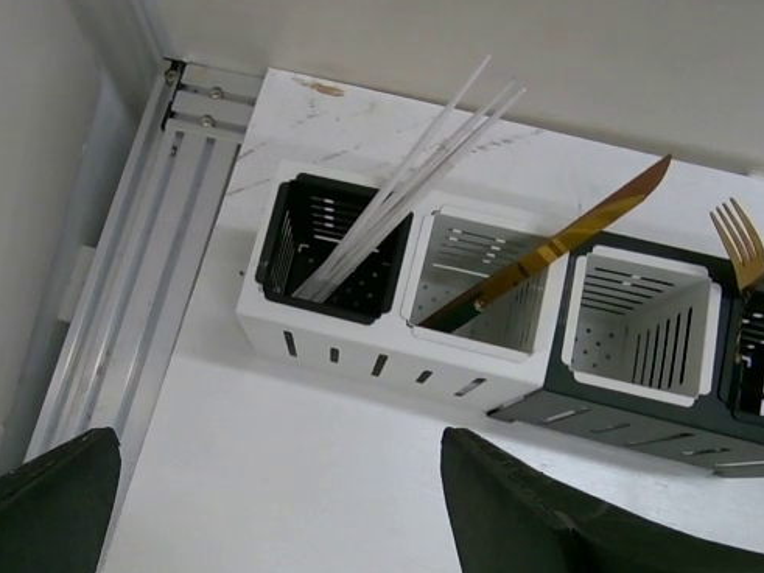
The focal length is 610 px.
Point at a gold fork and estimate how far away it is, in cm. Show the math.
Location: (739, 242)
Opposite edges: (726, 203), (757, 283)
Apparent size = sqrt((757 - 726)^2 + (283 - 203)^2) = 86 px
Actual size: about 4.9 cm
Depth = focal length * actual size / apparent size = 610 * 4.9 / 86 = 34.8 cm
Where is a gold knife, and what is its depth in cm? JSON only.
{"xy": [559, 242], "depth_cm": 35.0}
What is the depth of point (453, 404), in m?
0.476
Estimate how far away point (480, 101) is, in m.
0.516
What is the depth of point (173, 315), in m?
0.516
